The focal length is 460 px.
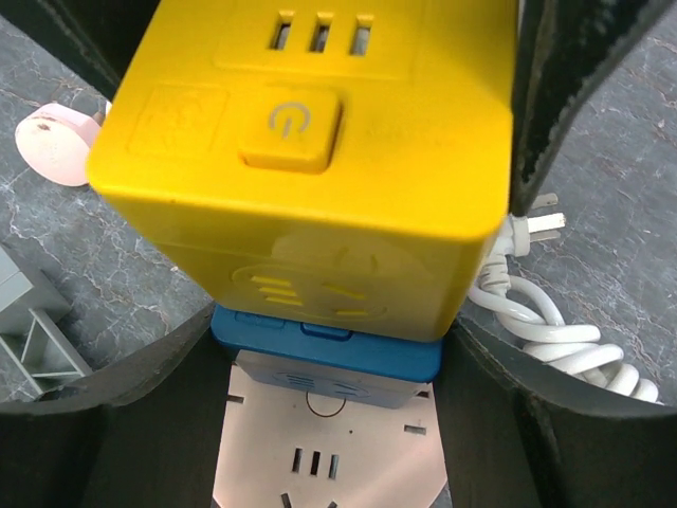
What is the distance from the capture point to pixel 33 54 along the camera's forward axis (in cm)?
26.3

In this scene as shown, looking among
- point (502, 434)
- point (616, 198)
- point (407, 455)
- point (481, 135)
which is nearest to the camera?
point (481, 135)

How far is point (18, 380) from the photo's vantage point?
0.19 meters

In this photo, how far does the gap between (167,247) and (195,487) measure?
6.1cm

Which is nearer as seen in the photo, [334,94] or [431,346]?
[334,94]

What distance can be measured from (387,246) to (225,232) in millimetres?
24

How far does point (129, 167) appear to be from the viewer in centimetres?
6.3

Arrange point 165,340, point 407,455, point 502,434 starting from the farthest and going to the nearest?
point 407,455
point 165,340
point 502,434

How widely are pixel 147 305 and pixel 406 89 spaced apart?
179 mm

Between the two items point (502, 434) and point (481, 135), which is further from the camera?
point (502, 434)

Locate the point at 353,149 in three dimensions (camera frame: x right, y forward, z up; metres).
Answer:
(0.002, 0.061, 0.014)

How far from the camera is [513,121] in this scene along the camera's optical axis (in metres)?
0.06

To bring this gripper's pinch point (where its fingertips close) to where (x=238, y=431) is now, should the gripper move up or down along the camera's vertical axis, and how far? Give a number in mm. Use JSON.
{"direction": "down", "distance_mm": 46}

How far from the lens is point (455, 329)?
0.378 feet

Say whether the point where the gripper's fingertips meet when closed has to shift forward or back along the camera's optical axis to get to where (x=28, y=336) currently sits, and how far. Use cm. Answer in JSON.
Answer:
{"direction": "forward", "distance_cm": 2.9}

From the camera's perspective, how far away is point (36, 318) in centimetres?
18.1

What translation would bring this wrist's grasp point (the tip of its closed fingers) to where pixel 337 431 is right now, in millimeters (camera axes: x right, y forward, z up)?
(2, 13, -46)

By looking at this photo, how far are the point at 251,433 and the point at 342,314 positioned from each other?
8.9cm

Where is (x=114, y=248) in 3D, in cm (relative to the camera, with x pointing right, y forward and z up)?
(-10.7, 21.7, 0.3)

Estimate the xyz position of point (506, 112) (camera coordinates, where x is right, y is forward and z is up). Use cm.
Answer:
(2.3, 6.2, 1.9)

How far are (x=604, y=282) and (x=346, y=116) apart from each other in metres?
0.21

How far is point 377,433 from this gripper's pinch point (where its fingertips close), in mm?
51

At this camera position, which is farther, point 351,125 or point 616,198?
point 616,198

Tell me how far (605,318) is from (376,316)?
169mm

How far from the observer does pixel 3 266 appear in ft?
0.59

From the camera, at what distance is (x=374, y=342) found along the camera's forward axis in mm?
112

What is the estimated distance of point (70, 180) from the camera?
0.723 feet
